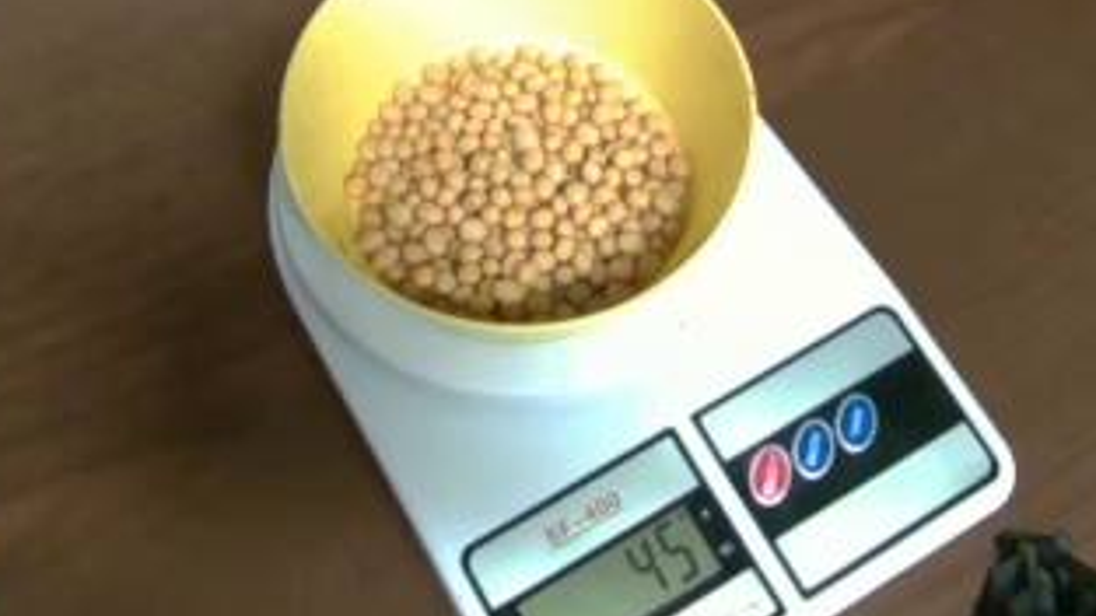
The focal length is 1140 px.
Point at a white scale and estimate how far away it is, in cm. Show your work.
Pixel: (677, 477)
Edge pixels: (396, 490), (843, 221)
Size in pixels = √((843 − 396)² + (490 − 221)²) = 522 px
Real size ≈ 15.2 cm
Distance = focal length × real size ÷ size in pixels = 1140 × 15.2 ÷ 522 = 33.2 cm
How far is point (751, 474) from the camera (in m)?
0.31
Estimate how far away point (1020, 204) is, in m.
0.36
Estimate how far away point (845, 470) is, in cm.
30.9
